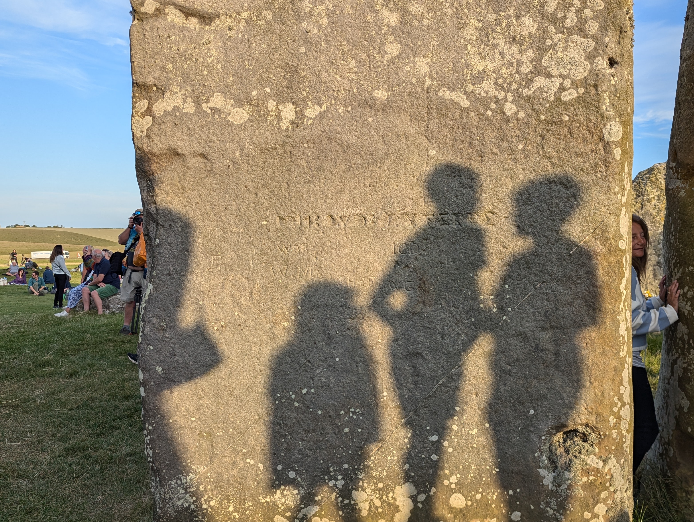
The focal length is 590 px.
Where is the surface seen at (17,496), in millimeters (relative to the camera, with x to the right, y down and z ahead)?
(-2049, 1474, 3746)

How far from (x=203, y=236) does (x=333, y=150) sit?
29.2 inches

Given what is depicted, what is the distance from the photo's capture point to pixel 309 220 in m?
2.79

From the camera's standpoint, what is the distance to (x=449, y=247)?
272 centimetres

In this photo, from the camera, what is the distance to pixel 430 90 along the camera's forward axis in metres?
2.71

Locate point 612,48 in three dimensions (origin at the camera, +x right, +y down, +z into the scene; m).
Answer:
(1.19, -0.96, 2.59)

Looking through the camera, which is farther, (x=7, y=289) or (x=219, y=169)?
(x=7, y=289)

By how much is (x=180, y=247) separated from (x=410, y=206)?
111 centimetres

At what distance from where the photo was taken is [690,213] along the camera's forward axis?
10.1 feet

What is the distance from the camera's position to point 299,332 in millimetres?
2805

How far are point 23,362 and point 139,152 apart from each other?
19.0 ft

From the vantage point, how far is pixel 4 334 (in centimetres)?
966

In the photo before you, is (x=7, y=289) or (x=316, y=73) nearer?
(x=316, y=73)

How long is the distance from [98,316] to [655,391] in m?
10.2

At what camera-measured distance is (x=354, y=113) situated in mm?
2762

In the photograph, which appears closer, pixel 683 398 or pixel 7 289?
pixel 683 398

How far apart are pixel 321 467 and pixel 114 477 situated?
75.2 inches

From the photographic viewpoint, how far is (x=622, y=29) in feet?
8.51

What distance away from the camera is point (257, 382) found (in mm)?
2821

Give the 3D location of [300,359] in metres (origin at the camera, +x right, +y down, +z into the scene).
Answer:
(-0.22, 0.47, 2.81)

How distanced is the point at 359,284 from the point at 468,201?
64 cm
